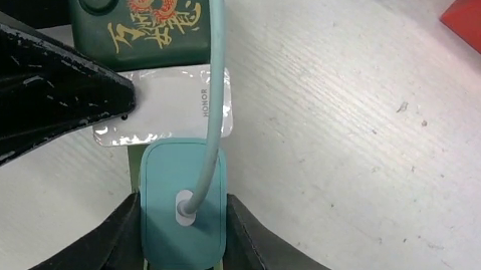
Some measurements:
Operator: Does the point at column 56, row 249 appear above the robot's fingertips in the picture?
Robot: no
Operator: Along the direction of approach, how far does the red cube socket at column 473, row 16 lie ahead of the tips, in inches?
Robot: 3.5 in
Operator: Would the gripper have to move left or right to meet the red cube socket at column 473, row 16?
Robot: right
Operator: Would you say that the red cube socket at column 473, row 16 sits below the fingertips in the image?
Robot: no
